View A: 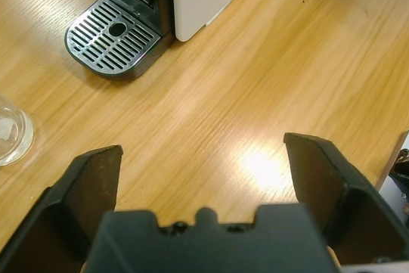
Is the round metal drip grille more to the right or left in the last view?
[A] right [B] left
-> B
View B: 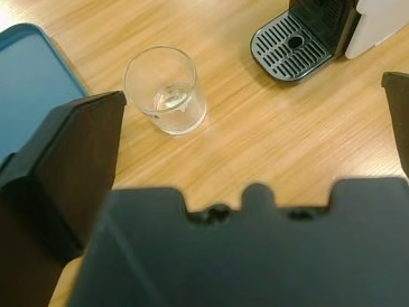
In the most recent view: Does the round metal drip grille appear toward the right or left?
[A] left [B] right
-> B
